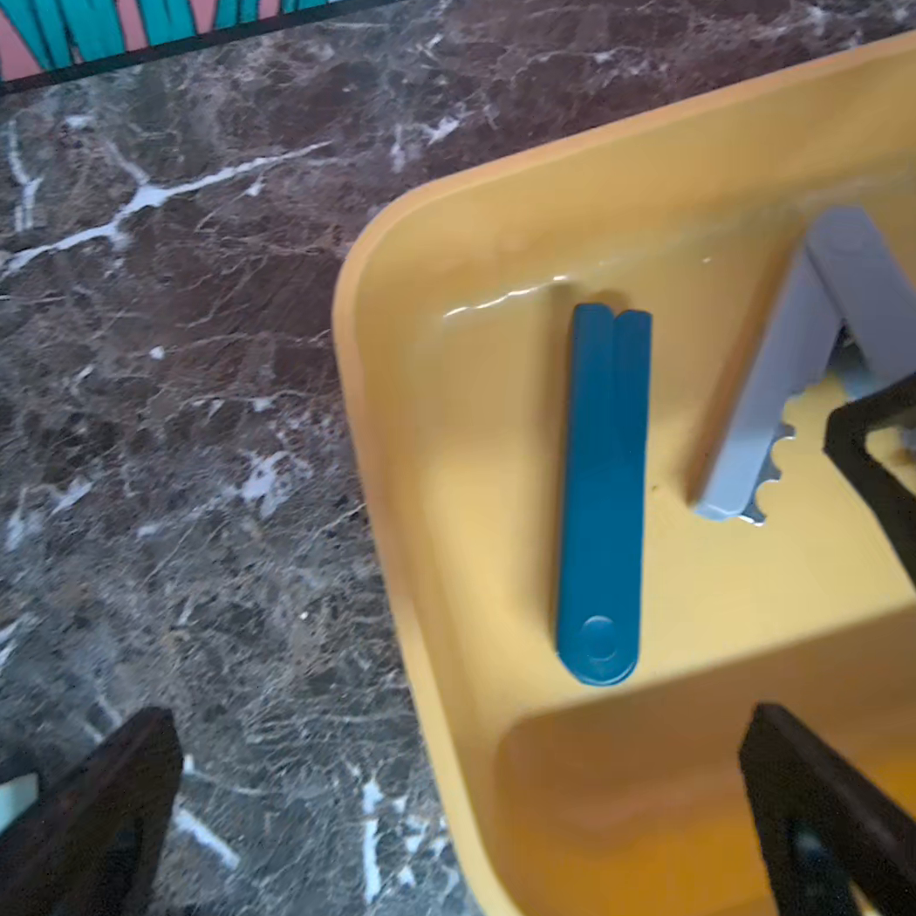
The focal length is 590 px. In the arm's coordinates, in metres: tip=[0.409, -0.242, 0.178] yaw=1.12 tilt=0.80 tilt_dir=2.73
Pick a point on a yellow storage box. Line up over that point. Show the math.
Yellow storage box: at (357, 367)
Spot straight below the gripper: (472, 663)
Error right in the picture ≈ -0.037 m
Error up in the picture ≈ 0.094 m
Picture right, in the arm's axes = (cos(yaw), sin(yaw)) = (cos(1.12), sin(1.12)) = (0.436, 0.900)
Picture up, in the arm's axes = (-sin(yaw), cos(yaw)) = (-0.900, 0.436)
Move = error right × picture right + error up × picture up = -0.037 × (0.436, 0.900) + 0.094 × (-0.900, 0.436) = (-0.101, 0.008) m
Goal = tip + move = (0.409, -0.242) + (-0.101, 0.008) = (0.308, -0.234) m
Distance to move = √((-0.101)² + 0.008²) = 0.101 m
Lined up to begin with (within 0.02 m)? 0.101 ≥ 0.02, so no
